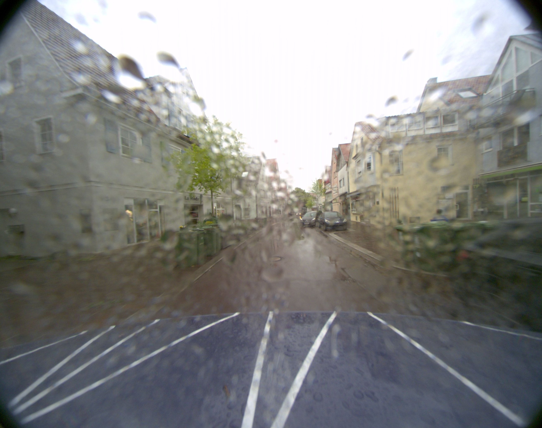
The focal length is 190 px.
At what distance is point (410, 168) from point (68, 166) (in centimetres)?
1946

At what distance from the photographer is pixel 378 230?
15.6m

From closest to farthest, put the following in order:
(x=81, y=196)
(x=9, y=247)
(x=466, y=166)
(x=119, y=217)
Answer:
(x=81, y=196), (x=119, y=217), (x=9, y=247), (x=466, y=166)

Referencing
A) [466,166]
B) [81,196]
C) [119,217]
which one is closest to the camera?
[81,196]

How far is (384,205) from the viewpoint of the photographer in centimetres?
1462

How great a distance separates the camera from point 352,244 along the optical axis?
353 inches

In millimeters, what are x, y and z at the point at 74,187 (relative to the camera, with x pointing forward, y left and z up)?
(7245, 7538, 1101)

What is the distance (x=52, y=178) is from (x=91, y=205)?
2078 mm

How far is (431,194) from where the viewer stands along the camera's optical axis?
14080mm

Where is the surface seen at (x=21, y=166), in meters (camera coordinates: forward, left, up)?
(7.82, 10.29, 2.05)

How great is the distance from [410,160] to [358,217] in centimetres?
796

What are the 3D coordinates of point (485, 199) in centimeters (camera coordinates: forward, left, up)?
(1196, -1340, 105)

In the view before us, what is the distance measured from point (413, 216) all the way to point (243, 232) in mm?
12697

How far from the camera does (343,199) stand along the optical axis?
3176 centimetres

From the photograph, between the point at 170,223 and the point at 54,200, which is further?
the point at 170,223

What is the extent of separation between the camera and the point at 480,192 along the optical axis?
12158mm

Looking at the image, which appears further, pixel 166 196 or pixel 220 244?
pixel 166 196

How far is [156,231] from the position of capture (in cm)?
1048

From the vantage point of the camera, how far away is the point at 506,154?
37.5 feet

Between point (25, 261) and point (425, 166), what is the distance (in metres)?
23.0

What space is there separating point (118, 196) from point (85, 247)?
2.28 meters

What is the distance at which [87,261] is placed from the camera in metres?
7.06

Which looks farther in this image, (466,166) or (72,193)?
(466,166)
